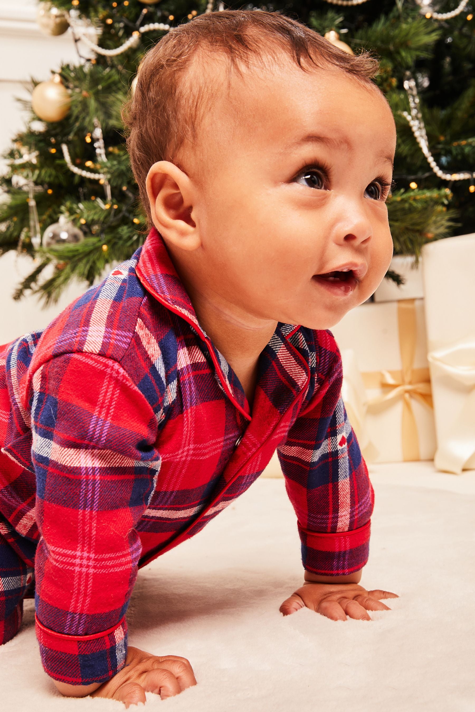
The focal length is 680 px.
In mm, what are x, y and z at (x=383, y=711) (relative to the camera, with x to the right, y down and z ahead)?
(95, 232, 440)

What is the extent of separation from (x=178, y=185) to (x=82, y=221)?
0.72 metres

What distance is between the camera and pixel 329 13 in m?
1.11

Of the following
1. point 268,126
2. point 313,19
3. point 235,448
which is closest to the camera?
point 268,126

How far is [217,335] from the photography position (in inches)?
22.5

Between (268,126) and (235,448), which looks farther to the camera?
(235,448)

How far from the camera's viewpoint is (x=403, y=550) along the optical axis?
783 millimetres

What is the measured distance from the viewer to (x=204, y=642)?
57cm

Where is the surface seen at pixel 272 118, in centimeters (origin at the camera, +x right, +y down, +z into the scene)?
(2, -17, 47)

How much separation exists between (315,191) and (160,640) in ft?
1.29

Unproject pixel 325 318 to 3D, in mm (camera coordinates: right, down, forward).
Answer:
(67, -28, 513)

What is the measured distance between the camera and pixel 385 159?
0.50m

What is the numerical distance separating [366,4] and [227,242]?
3.19 ft

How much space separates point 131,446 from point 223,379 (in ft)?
0.33

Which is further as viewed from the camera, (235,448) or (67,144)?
(67,144)

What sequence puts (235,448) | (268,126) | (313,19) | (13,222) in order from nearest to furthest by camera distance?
(268,126)
(235,448)
(313,19)
(13,222)

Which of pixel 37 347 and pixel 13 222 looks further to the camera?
pixel 13 222

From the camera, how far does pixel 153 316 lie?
20.3 inches

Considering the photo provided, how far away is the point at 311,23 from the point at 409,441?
75cm

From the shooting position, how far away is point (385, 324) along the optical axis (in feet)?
4.15

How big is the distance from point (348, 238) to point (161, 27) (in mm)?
816

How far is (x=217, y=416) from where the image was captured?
546mm

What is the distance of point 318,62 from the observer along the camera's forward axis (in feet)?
1.61
